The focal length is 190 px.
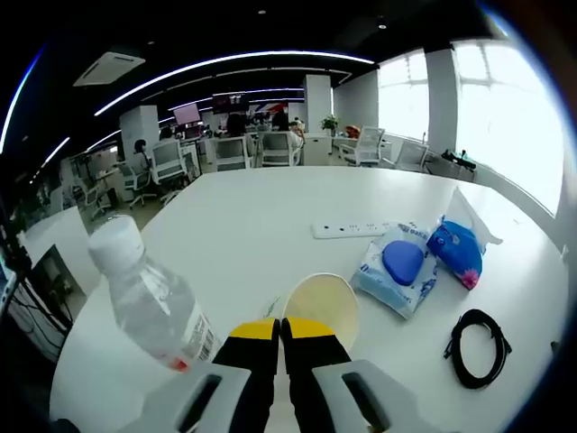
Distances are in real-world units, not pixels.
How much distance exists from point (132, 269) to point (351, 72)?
20.859 ft

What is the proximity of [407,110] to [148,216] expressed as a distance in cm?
517.0

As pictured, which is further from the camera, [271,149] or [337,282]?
[271,149]

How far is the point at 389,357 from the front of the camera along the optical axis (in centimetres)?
15.8

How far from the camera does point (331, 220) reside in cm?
42.9

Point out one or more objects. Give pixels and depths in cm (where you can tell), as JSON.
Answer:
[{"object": "white power strip", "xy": [352, 230], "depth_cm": 39.0}, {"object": "clear water bottle", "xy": [149, 298]}, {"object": "white table", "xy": [261, 216], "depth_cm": 45.9}, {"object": "wet-wipe pack", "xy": [397, 267], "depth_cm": 26.1}, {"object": "blue tissue pack", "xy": [458, 250]}, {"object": "coiled black cable", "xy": [476, 346]}]

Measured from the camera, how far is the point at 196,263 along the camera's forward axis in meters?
0.315

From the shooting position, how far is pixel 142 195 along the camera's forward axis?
112.94 inches

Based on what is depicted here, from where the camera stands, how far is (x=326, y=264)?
307 millimetres

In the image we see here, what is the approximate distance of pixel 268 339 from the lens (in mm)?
80

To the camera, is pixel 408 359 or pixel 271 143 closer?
pixel 408 359

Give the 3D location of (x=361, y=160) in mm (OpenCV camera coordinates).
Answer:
(1107, -996, 2449)

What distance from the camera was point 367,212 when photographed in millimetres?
463

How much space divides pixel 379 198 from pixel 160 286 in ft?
1.978

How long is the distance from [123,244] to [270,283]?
0.752ft

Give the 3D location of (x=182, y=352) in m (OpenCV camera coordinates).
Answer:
(-0.066, 0.079, 0.090)

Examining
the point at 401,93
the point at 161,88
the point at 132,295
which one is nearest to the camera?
the point at 132,295

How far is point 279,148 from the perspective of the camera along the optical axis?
8.304 ft
